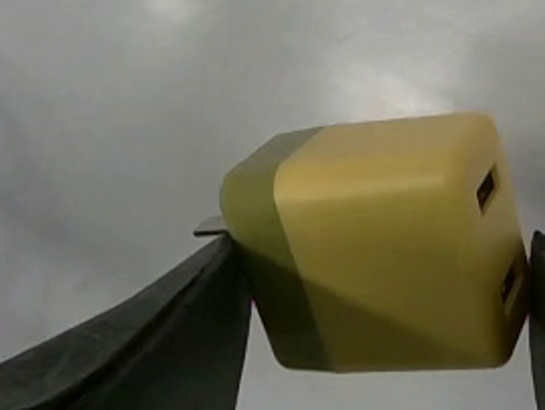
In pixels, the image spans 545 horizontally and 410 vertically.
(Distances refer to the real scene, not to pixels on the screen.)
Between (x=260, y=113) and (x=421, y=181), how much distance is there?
0.373 ft

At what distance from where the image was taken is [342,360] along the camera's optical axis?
0.140m

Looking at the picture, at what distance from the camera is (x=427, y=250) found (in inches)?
4.84

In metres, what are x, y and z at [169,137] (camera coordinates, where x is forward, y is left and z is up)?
(0.244, 0.030, 0.020)

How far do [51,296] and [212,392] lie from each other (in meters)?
0.173

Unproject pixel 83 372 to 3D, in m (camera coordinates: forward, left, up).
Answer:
(0.088, 0.019, -0.017)

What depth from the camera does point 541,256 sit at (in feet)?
0.411

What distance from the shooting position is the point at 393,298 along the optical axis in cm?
12.9

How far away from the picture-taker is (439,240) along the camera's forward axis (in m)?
0.121

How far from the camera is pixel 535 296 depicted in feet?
0.419

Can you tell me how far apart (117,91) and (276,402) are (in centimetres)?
10.8

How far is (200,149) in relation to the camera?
0.789 ft

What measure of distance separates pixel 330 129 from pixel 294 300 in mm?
31

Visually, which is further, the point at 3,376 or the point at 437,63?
the point at 437,63

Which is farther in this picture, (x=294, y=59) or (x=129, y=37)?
(x=129, y=37)

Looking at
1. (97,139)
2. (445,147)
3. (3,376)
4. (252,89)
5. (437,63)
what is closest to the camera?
(3,376)

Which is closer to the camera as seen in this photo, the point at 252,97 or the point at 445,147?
the point at 445,147

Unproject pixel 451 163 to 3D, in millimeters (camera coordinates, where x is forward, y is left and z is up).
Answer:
(118, -27, 6)

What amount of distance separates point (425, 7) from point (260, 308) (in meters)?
0.096

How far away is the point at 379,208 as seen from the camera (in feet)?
0.405

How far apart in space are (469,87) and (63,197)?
0.458 feet

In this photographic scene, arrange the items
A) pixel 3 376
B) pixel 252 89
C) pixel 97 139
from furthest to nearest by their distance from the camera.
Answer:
pixel 97 139, pixel 252 89, pixel 3 376

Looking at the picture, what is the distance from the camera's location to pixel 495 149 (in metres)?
0.130
